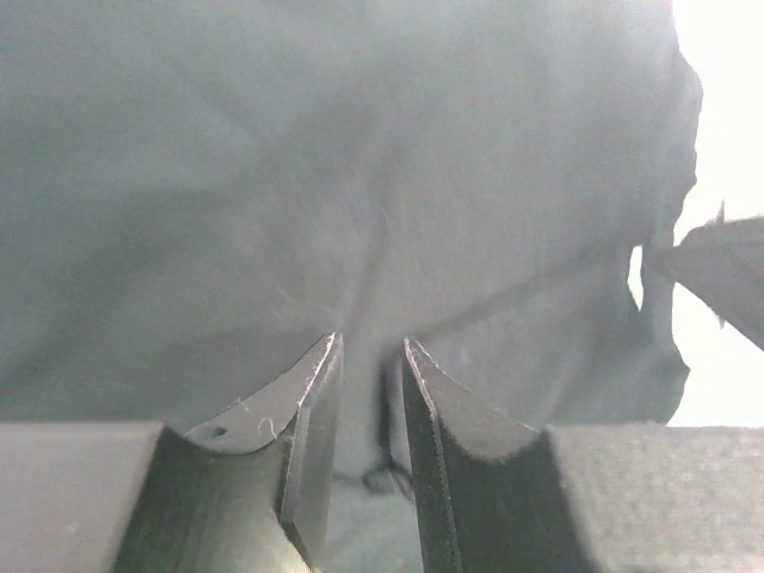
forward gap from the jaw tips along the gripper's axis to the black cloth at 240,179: 6.8 centimeters
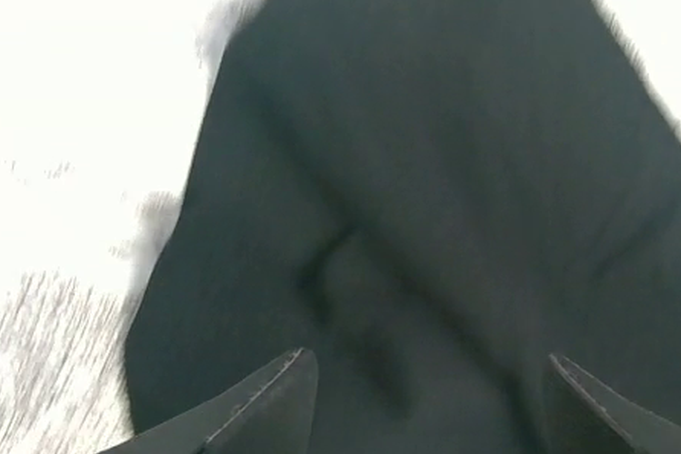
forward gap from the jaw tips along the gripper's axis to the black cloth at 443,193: 13.1 centimeters
